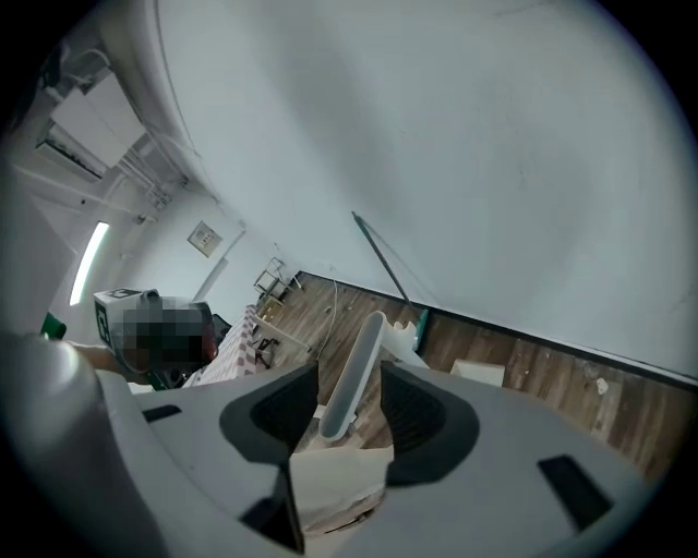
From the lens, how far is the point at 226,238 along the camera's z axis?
2584mm

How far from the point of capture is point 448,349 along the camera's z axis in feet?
2.412

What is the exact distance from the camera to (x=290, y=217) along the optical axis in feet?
3.505

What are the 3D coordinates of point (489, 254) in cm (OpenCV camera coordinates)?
(39.7, -7.5, 37.6)

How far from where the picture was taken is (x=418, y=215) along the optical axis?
1.461 ft

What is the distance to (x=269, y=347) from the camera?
2155 mm

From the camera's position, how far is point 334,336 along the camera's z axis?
142.5 cm

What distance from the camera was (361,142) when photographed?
342mm

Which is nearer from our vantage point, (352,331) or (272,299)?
(352,331)

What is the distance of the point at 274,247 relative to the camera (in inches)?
109.80

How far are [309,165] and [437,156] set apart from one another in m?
0.444

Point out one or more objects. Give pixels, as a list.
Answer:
- small white box (477,373)
- handle (365,344)

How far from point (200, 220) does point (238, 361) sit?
10.326ft

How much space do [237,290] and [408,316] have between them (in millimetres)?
3064

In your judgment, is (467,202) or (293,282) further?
(293,282)

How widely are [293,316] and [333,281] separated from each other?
0.781 meters

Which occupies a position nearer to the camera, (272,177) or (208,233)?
(272,177)

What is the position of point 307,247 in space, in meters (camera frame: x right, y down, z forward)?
(-0.376, -0.308, 1.479)
